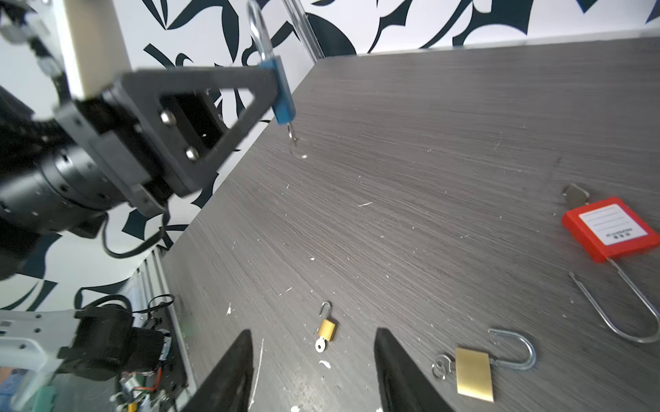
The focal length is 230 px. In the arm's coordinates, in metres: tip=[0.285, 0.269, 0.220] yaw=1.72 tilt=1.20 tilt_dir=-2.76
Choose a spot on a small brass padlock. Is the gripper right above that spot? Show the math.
Small brass padlock: pixel (326, 329)
Where the gripper would land: (416, 376)
Offset right in the picture: about -0.096 m
Offset up in the picture: about 0.051 m
Picture right, in the arm's axes = (cos(yaw), sin(yaw)) = (cos(1.72), sin(1.72)) = (-0.149, 0.989)
Picture up, in the arm's axes = (-sin(yaw), cos(yaw)) = (-0.989, -0.149)
Move = offset right * picture right + offset up * picture up = -0.096 * (-0.149, 0.989) + 0.051 * (-0.989, -0.149) = (-0.036, -0.103) m
Goal = tip + move = (0.285, 0.269) + (-0.036, -0.103) = (0.249, 0.166) m
Distance to move = sqrt((-0.036)^2 + (-0.103)^2) = 0.109 m
Lined up (within 0.02 m)? 0.109 >= 0.02, so no
